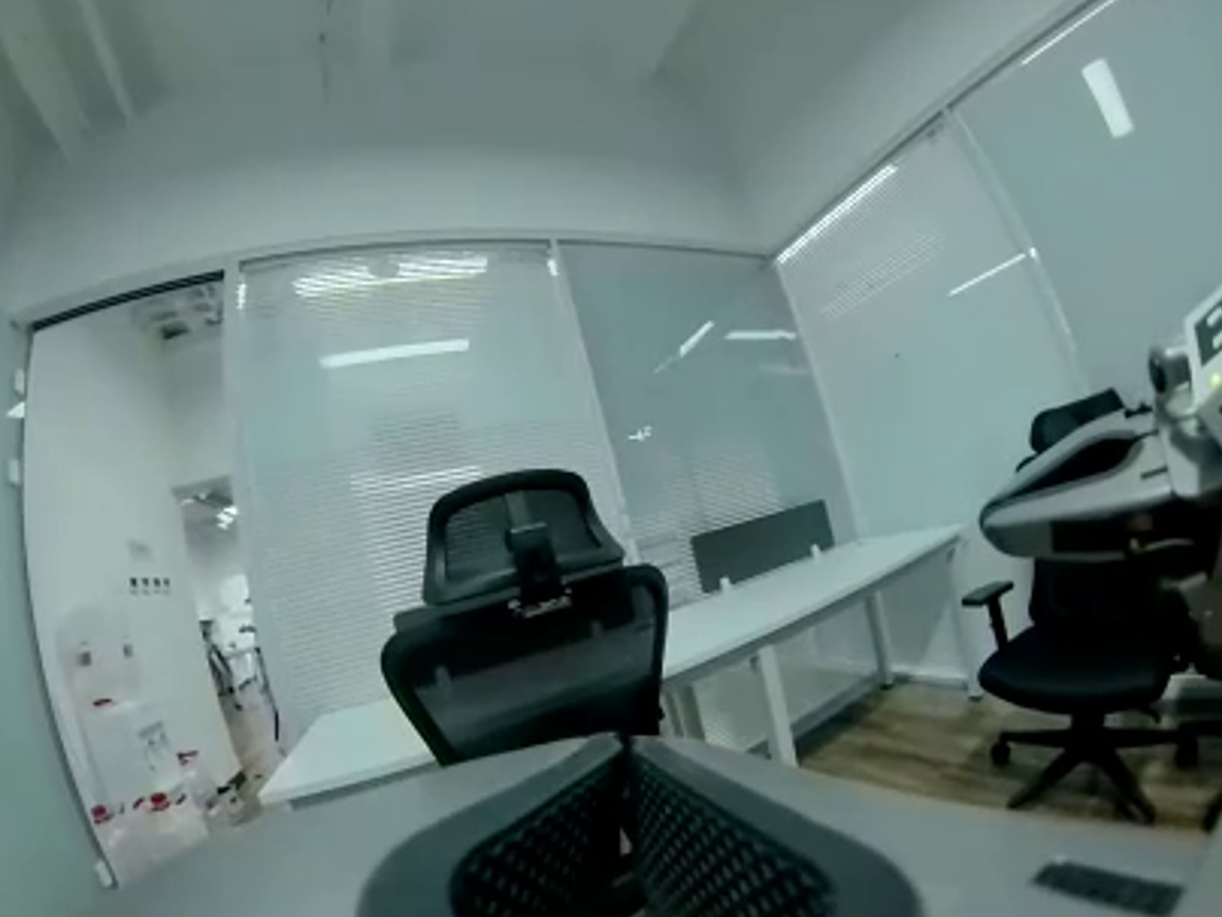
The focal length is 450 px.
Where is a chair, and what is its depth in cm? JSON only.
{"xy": [533, 634], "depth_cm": 75.9}
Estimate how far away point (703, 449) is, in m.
2.009
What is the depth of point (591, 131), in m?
2.111
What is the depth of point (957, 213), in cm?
147.6
